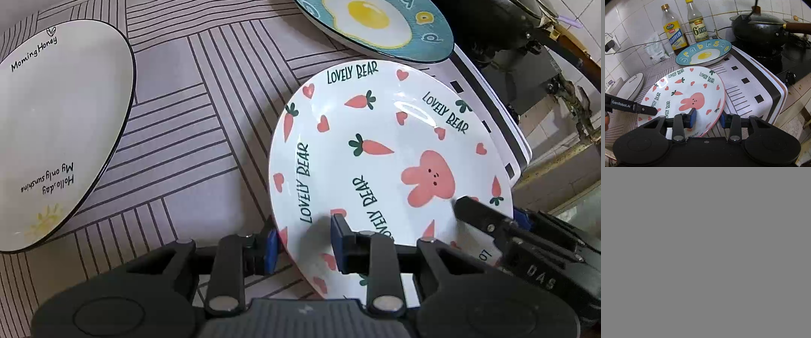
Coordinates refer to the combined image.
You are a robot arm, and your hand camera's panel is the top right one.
Based on this photo, what's the distance between point 669,68 and the white bag seen at 656,50? (in m) Return JSON.
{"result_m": 0.146}
Where along the depth axis is the white bag seen at 656,50, counting from the camera? (in m) Return JSON.
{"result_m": 0.383}
Which is nearer to us in this shot, point 653,37 or point 685,109? Return JSON.
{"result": "point 685,109"}
Quick check: how far is point 749,163 from point 701,77? (in m) Return JSON.
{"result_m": 0.194}
Could you work out the distance between point 653,37 and point 648,124? (in m) Return JSON.
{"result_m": 0.455}
